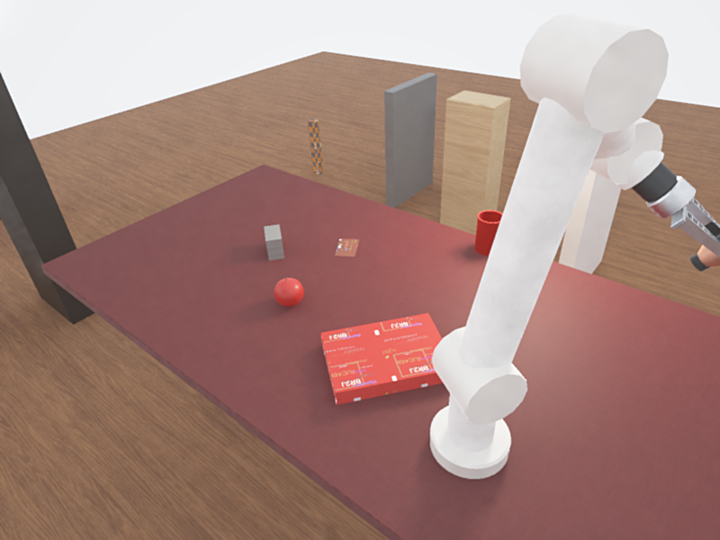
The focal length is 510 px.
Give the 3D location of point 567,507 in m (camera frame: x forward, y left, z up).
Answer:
(0.767, -0.312, -0.356)

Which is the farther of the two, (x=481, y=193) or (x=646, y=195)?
(x=481, y=193)

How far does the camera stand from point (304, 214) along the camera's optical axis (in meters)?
1.551

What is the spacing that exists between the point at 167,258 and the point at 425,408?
32.77 inches

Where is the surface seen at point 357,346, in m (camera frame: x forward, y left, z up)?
(1.024, 0.005, -0.152)

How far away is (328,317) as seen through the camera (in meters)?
1.152

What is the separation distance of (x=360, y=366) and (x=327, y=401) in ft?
0.296

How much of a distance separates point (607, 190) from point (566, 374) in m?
1.462

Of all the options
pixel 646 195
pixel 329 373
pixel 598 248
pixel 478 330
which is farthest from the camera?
pixel 598 248

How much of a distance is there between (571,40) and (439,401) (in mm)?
642

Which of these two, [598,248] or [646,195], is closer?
[646,195]

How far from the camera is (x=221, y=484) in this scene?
5.543 ft

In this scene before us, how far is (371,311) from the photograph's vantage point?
3.808 ft

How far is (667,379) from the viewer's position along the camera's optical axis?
96.0 centimetres

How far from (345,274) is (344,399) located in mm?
415

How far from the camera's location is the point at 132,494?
5.494 feet

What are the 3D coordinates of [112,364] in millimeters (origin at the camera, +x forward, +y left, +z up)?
(2172, 1051, -404)

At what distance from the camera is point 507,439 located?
32.56 inches

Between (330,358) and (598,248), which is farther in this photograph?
(598,248)

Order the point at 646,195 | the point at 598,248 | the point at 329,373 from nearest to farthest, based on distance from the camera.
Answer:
the point at 646,195, the point at 329,373, the point at 598,248

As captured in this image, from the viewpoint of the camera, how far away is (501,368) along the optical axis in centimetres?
70.6

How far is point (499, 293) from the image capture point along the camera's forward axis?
65.3 cm

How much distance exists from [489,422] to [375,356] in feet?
0.987
